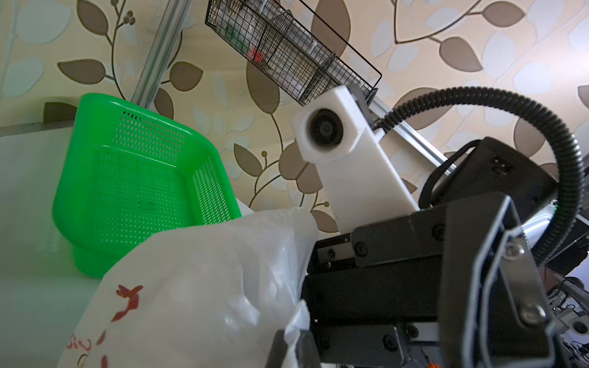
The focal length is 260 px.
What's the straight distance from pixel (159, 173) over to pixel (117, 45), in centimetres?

About 27.2 centimetres

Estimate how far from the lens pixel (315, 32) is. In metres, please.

About 0.627 metres

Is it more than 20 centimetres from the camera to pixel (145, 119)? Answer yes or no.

Yes

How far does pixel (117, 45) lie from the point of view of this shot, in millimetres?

About 570 millimetres

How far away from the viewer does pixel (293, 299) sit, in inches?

About 4.3 inches

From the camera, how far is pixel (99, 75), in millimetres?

About 568 millimetres

